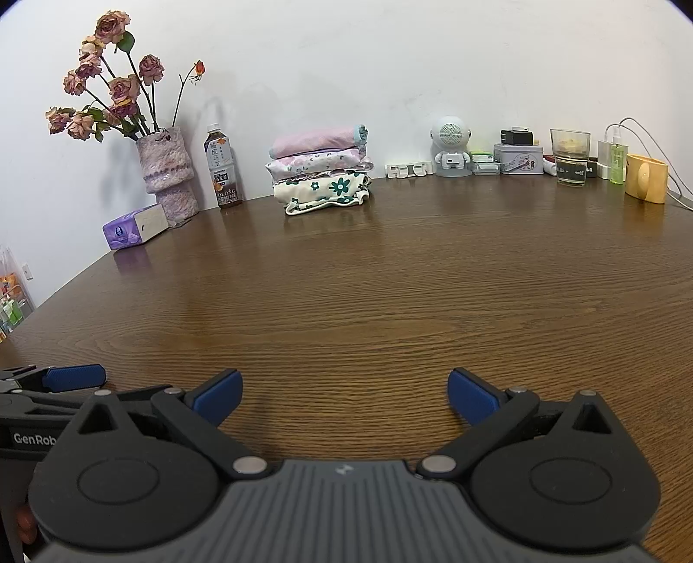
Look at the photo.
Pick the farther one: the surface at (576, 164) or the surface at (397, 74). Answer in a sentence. Of the surface at (576, 164) and the surface at (397, 74), the one farther from the camera is the surface at (397, 74).
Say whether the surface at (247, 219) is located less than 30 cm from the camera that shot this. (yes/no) No
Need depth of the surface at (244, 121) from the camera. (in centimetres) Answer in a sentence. Looking through the camera, the surface at (244, 121) is about 69.3 cm away.
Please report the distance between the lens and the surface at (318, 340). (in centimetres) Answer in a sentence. The surface at (318, 340) sits 22.4 cm from the camera.
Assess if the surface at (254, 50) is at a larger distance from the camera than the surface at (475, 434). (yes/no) Yes
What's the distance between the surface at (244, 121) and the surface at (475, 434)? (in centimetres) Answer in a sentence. The distance of the surface at (244, 121) from the surface at (475, 434) is about 82.6 cm.
